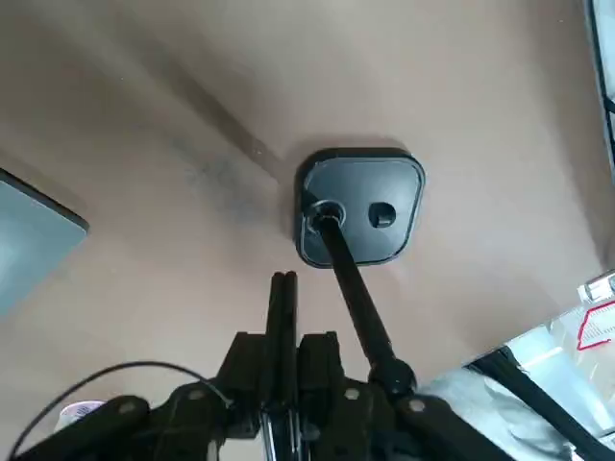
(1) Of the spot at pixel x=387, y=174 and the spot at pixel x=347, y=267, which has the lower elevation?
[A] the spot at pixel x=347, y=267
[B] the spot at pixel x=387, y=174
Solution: [B] the spot at pixel x=387, y=174
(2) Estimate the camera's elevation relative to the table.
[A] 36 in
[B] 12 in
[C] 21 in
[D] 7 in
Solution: [B] 12 in
